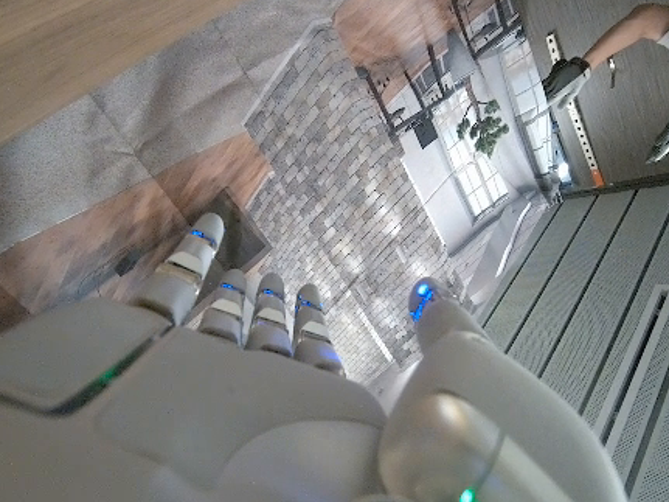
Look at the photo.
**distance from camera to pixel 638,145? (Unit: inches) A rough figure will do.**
70

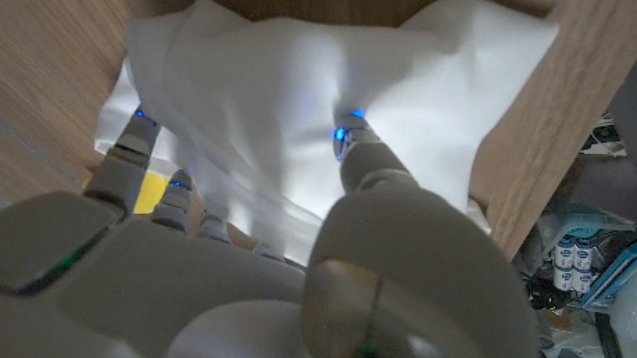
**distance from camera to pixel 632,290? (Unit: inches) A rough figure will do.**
53

